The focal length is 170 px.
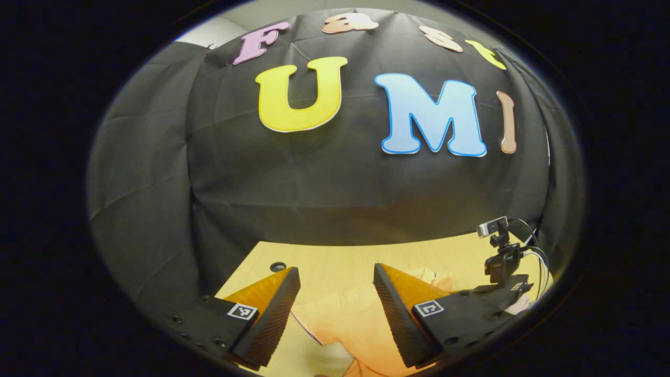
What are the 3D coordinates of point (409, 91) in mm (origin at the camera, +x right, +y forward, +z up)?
(260, 444, 399)

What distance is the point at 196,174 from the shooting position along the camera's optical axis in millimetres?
609

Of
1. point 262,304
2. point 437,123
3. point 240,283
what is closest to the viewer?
point 262,304

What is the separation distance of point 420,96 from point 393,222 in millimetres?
539

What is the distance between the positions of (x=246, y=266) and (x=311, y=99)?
0.722 metres

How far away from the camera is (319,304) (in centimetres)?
34.9

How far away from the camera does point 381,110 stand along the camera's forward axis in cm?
48.9

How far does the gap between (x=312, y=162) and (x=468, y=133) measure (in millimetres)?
614

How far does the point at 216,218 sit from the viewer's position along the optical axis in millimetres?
667

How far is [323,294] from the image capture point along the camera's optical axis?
388 millimetres

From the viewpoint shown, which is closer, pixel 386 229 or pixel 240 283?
pixel 240 283

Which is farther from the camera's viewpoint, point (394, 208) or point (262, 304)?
point (394, 208)

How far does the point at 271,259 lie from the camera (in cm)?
53.5

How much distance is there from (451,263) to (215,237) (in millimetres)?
1089

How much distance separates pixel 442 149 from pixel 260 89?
74.4cm

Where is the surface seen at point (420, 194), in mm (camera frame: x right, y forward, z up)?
(299, 538, -11)

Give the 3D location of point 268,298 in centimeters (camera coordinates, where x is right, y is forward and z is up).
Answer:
(-4.5, 8.5, -8.2)

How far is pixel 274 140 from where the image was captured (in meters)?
0.548

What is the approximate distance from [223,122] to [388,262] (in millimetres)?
905

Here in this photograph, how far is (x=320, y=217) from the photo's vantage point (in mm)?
606

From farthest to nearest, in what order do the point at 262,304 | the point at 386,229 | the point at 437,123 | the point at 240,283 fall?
the point at 386,229 → the point at 437,123 → the point at 240,283 → the point at 262,304

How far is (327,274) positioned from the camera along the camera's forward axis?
47.1 centimetres

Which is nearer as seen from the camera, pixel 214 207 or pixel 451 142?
pixel 451 142
